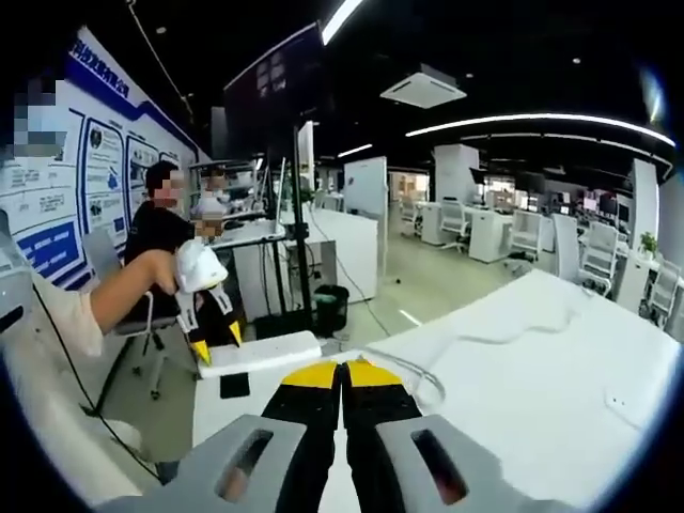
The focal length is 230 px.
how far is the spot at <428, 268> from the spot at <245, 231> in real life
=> 254 cm
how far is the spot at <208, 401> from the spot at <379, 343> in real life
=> 32 cm
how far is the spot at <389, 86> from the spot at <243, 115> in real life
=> 258 cm
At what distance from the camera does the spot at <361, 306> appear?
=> 203 cm
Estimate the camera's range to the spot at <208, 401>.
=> 25 cm
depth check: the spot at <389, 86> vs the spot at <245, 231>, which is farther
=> the spot at <389, 86>
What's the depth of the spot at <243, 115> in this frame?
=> 72 cm
